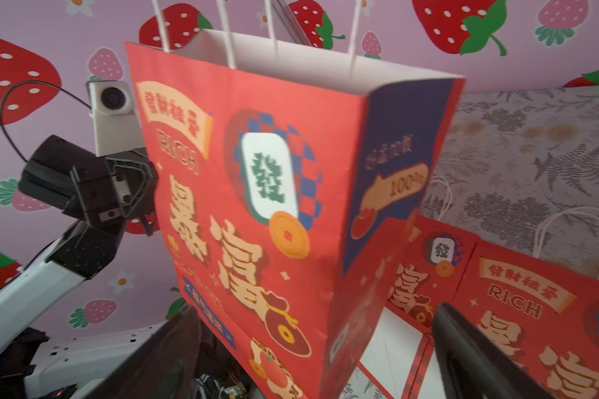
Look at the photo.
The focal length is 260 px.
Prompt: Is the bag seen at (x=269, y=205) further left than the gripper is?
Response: Yep

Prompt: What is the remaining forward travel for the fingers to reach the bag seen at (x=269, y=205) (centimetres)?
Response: 4.9 centimetres

